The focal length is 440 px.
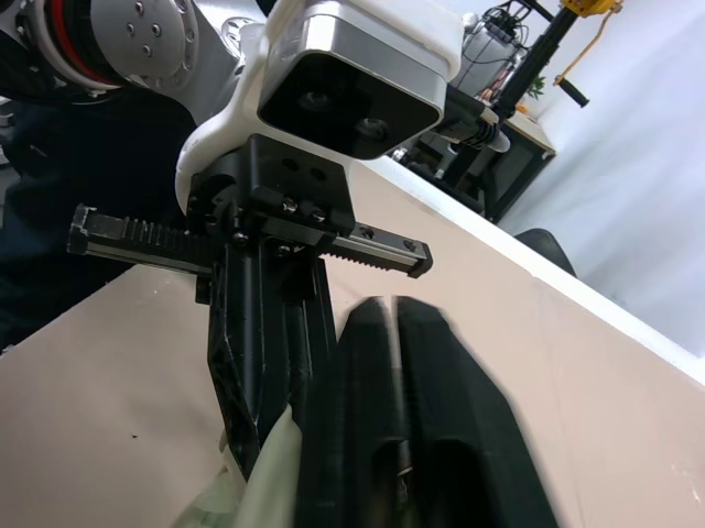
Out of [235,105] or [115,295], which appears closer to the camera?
[235,105]

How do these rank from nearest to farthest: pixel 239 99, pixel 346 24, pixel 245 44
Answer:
pixel 346 24
pixel 239 99
pixel 245 44

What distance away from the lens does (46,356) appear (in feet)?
0.738

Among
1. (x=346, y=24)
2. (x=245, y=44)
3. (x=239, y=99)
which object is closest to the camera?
(x=346, y=24)

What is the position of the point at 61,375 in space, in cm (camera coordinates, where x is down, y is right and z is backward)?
(5.8, -14.7, -22.2)

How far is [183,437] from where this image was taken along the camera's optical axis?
0.229 metres

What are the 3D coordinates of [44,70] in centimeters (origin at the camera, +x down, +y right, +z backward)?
(-10.1, -15.8, -22.5)

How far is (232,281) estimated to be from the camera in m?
0.124

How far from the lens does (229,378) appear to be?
0.109 metres

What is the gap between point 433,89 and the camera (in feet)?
0.347

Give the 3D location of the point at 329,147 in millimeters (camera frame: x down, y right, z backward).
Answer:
(-33, -5, -126)

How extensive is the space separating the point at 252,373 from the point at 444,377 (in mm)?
56

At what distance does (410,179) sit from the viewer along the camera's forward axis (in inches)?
29.42

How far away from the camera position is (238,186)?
0.129 m

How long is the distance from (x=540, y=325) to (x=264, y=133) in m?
0.530

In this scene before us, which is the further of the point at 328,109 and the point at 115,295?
the point at 115,295

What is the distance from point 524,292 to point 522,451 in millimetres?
615

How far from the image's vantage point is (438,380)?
0.218 feet

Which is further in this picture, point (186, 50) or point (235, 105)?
point (186, 50)

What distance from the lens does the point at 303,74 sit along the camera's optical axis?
3.94 inches

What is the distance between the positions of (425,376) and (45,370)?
0.229 meters

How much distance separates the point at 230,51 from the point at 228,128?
50 mm

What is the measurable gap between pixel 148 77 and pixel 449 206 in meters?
0.612
